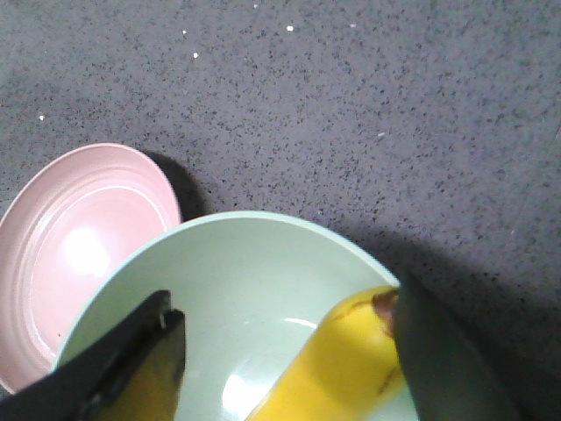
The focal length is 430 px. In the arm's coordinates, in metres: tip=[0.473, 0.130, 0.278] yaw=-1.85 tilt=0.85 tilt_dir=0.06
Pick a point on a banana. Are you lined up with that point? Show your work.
Banana: at (351, 360)
Going straight down, the gripper lands at: (329, 336)
Gap right in the image ≈ 0.007 m
Gap up in the image ≈ -0.009 m
Image right, in the arm's axes = (cos(yaw), sin(yaw)) = (cos(-1.85), sin(-1.85)) = (-0.276, -0.961)
Image up, in the arm's axes = (-sin(yaw), cos(yaw)) = (0.961, -0.276)
Move = gap right · image right + gap up · image up = 0.007 · (-0.276, -0.961) + (-0.009) · (0.961, -0.276) = (-0.011, -0.004) m
New position = tip + move = (0.473, 0.130) + (-0.011, -0.004) = (0.462, 0.126) m
Distance to move = √((-0.011)² + (-0.004)²) = 0.012 m
Lined up (within 0.02 m)? 0.012 < 0.02, so yes
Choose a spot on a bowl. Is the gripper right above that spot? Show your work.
Bowl: at (236, 263)
Going straight down, the gripper lands at: (329, 336)
Gap right in the image ≈ -0.062 m
Gap up in the image ≈ 0.046 m
Image right, in the arm's axes = (cos(yaw), sin(yaw)) = (cos(-1.85), sin(-1.85)) = (-0.276, -0.961)
Image up, in the arm's axes = (-sin(yaw), cos(yaw)) = (0.961, -0.276)
Move = gap right · image right + gap up · image up = -0.062 · (-0.276, -0.961) + 0.046 · (0.961, -0.276) = (0.061, 0.047) m
New position = tip + move = (0.473, 0.130) + (0.061, 0.047) = (0.534, 0.177) m
Distance to move = √(0.061² + 0.047²) = 0.077 m
Lined up (within 0.02 m)? 0.077 ≥ 0.02, so no
